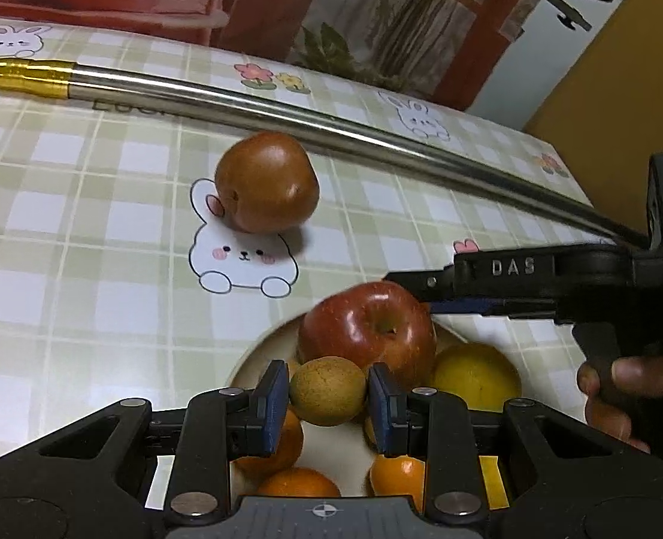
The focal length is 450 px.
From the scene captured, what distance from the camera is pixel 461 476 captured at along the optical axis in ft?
0.216

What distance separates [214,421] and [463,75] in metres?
0.824

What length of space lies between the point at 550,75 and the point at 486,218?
986mm

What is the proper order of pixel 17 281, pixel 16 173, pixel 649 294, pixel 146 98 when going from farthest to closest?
pixel 146 98
pixel 16 173
pixel 17 281
pixel 649 294

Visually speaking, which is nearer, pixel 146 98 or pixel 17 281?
pixel 17 281

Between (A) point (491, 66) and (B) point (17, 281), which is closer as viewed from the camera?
(B) point (17, 281)

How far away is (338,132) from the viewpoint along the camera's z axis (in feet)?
1.229

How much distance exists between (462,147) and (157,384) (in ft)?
1.446

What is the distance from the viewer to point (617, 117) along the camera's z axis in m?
0.598

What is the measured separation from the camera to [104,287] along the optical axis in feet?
0.748

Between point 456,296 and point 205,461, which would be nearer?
point 205,461

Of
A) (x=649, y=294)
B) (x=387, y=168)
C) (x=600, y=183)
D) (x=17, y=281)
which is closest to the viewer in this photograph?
(x=649, y=294)

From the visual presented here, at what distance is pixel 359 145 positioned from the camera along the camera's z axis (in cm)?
38.6

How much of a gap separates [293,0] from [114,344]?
1.896ft

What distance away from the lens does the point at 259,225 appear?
27.3 centimetres

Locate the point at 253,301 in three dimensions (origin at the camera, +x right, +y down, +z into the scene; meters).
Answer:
(-0.046, 0.019, 0.265)

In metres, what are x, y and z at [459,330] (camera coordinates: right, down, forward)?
(0.095, 0.046, 0.323)

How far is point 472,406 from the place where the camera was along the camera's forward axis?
8.81 inches

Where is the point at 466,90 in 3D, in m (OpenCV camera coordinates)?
(0.263, -0.347, 0.794)

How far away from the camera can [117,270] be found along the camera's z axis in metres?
0.237

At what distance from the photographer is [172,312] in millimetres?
238

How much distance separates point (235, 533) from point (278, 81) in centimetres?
45.3

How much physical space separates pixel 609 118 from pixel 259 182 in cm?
64.1
